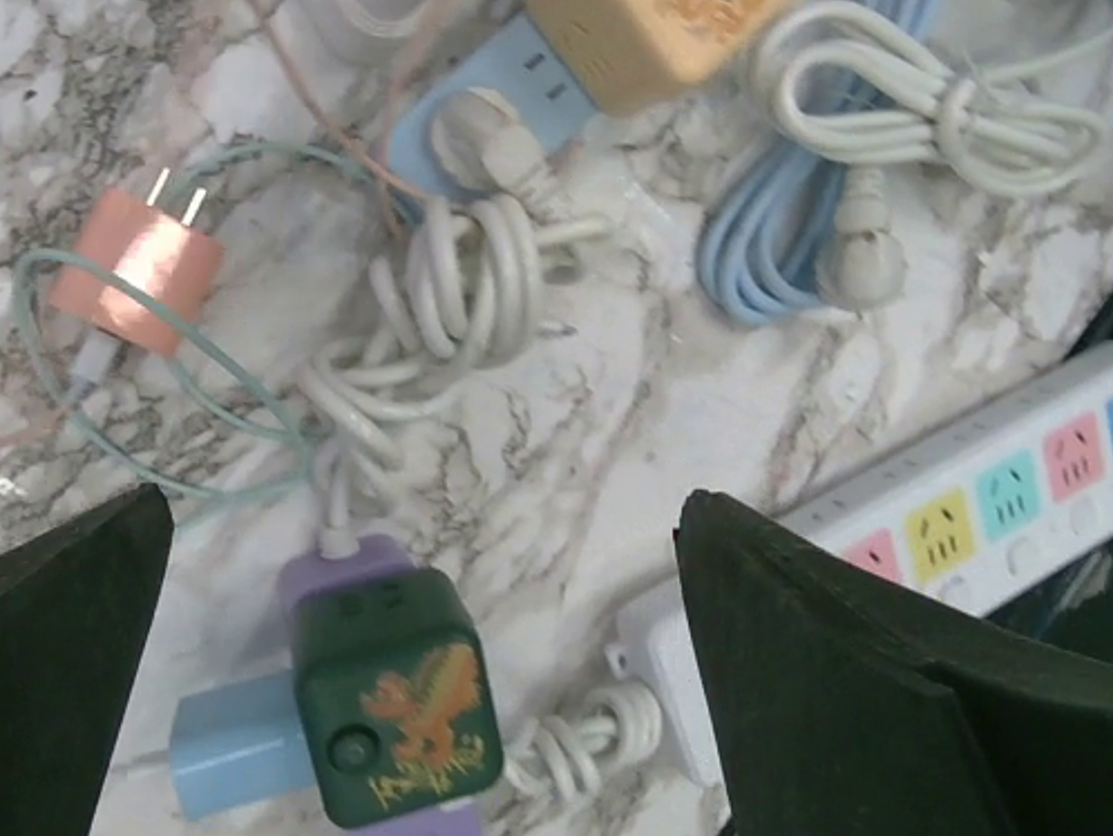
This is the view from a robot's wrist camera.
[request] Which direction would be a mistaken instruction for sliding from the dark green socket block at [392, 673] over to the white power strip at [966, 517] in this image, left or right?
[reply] Left
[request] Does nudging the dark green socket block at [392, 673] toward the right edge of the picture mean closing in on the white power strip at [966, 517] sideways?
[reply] Yes
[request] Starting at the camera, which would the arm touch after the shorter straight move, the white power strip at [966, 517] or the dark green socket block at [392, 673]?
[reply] The dark green socket block
